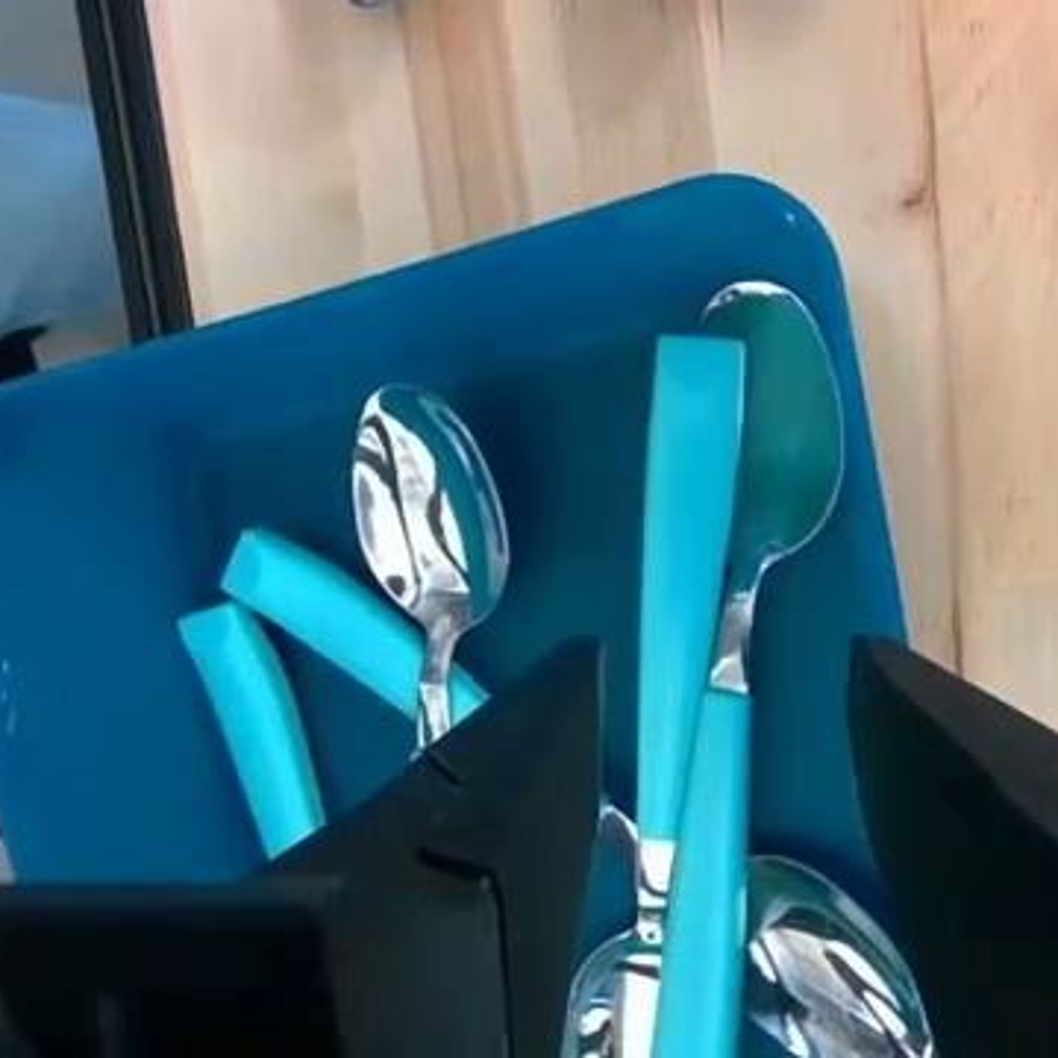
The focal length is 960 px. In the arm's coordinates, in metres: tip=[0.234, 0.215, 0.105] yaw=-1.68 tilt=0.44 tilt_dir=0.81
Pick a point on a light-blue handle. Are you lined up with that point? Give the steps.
Light-blue handle: at (233, 656)
Where the gripper would land: (870, 570)
Offset right in the picture ≈ -0.150 m
Offset up in the picture ≈ -0.027 m
Picture right, in the arm's axes = (cos(yaw), sin(yaw)) = (cos(-1.68), sin(-1.68)) = (-0.109, -0.994)
Picture up, in the arm's axes = (-sin(yaw), cos(yaw)) = (0.994, -0.109)
Move = offset right × picture right + offset up × picture up = -0.150 × (-0.109, -0.994) + (-0.027) × (0.994, -0.109) = (-0.010, 0.152) m
Target = tip + move = (0.234, 0.215) + (-0.010, 0.152) = (0.224, 0.367) m
Length of the move = √((-0.010)² + 0.152²) = 0.152 m
Lined up (within 0.02 m)? 0.152 ≥ 0.02, so no
